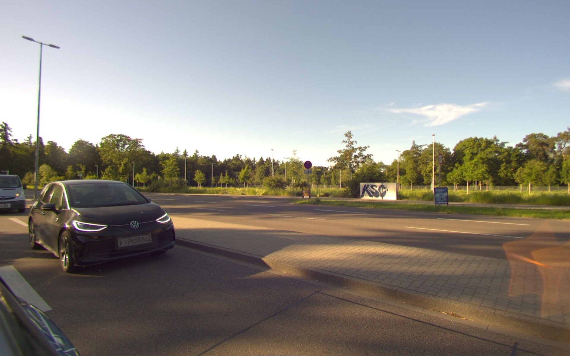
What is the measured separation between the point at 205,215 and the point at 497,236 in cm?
1067

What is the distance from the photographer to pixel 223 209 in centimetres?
1736

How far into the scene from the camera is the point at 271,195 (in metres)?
33.4

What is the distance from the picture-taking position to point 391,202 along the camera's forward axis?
19804 millimetres

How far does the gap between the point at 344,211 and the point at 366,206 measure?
323 centimetres

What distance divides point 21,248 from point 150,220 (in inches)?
155

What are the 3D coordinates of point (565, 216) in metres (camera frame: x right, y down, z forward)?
(11.77, 1.60, 12.25)

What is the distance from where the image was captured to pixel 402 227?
937 centimetres

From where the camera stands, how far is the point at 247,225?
10026mm

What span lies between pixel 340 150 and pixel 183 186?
28.0 meters

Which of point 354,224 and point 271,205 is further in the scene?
point 271,205

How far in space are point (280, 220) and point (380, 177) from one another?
18.9 meters

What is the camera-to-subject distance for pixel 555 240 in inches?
284

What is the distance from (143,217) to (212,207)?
13218 mm

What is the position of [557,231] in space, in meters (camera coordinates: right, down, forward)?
(7.95, 1.52, 8.50)

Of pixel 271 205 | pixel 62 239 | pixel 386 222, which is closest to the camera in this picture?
pixel 62 239

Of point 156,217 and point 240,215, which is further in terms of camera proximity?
point 240,215

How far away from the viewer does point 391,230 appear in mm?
8780

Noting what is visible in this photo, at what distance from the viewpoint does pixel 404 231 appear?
8.67 meters

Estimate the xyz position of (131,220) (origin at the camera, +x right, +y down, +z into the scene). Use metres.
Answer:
(-2.68, 0.77, 5.31)

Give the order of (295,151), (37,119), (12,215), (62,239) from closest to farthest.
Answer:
(62,239)
(12,215)
(37,119)
(295,151)

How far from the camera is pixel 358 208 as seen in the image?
17.8m

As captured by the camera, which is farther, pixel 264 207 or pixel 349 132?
pixel 349 132
